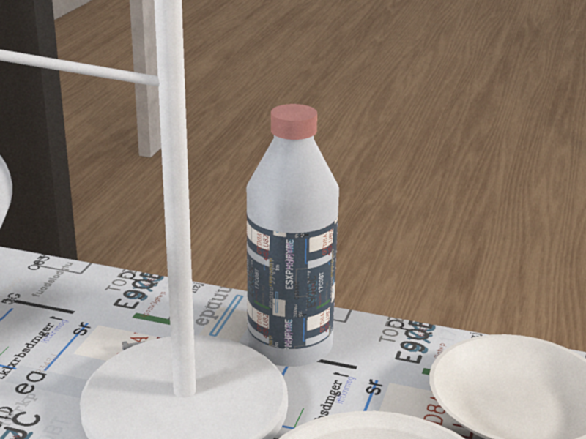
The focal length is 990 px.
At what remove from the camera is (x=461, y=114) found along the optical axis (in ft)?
9.165

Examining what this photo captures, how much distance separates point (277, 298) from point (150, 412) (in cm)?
11.5

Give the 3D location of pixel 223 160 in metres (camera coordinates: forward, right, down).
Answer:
(2.486, -0.176, -0.148)

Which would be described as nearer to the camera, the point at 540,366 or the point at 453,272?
the point at 540,366

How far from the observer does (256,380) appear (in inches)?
26.00

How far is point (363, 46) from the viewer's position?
131.39 inches

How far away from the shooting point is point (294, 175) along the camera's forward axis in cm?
64.0

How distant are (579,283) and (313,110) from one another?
1461 millimetres

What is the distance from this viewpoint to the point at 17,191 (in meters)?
1.804

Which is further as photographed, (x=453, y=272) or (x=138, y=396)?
(x=453, y=272)

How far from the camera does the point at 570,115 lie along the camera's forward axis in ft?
9.193

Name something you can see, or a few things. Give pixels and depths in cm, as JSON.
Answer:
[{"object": "bowl", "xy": [512, 388], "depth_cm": 67.3}]

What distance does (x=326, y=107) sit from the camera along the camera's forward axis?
9.277ft

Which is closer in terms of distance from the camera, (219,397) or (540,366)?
(219,397)

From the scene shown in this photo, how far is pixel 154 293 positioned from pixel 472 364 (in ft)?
0.839

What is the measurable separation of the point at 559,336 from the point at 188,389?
1.302 m

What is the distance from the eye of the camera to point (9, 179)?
59.7 cm

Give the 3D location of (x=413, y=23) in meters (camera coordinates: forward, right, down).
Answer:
(3.594, 0.438, -0.714)
